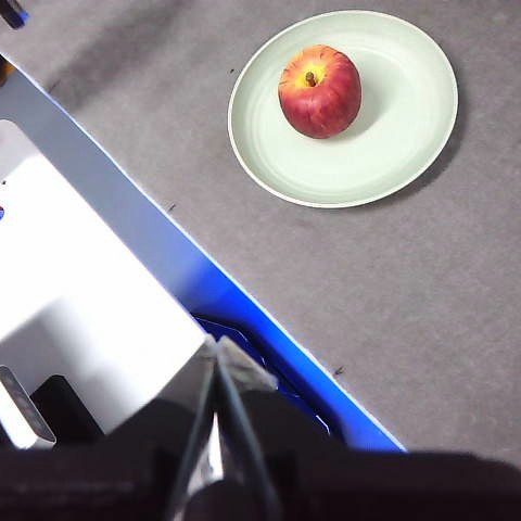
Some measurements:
Hey, how would you shift the plate located at (399, 130) so it ends up where the apple located at (320, 80) is? Use the camera's left/right, up/down and forward/back. -> Left by 0.080m, up by 0.029m, back by 0.044m
is a 0.05m opening between the fingers too small for the apple? (yes/no) -> Yes
